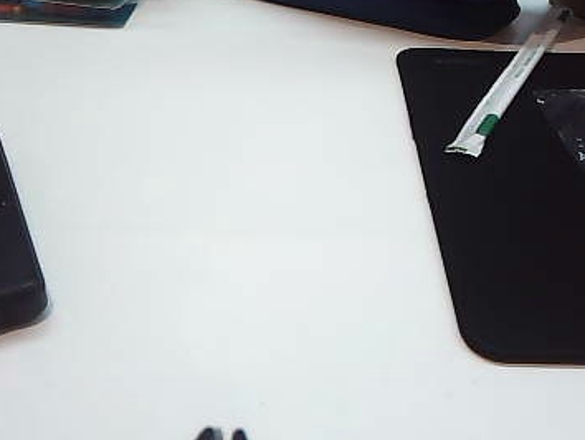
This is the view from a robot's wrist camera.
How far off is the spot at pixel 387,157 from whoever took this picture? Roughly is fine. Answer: around 41 centimetres
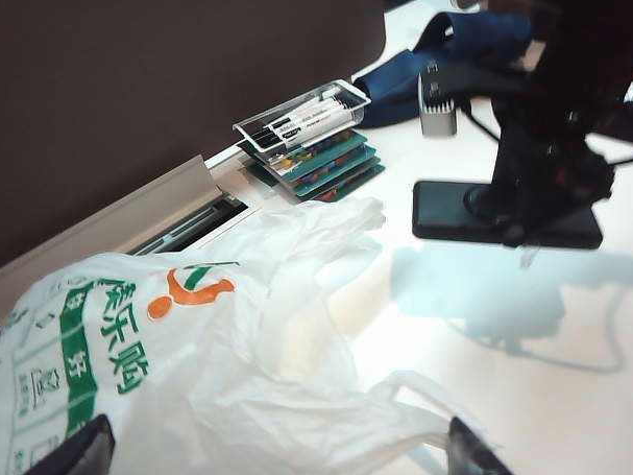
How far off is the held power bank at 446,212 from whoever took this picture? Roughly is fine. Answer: around 38 centimetres
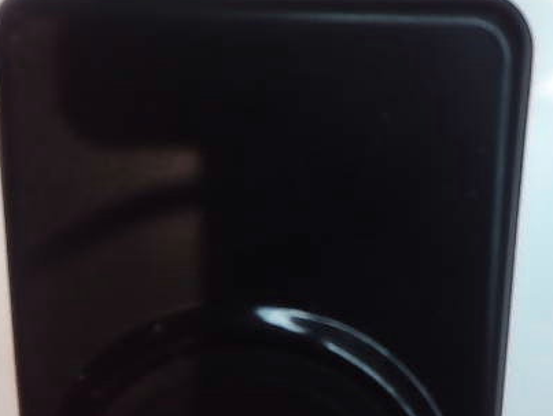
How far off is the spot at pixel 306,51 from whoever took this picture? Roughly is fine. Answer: around 7 centimetres
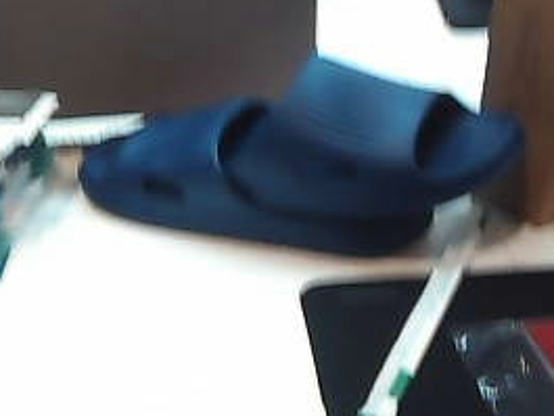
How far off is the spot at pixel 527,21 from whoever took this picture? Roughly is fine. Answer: around 65 centimetres
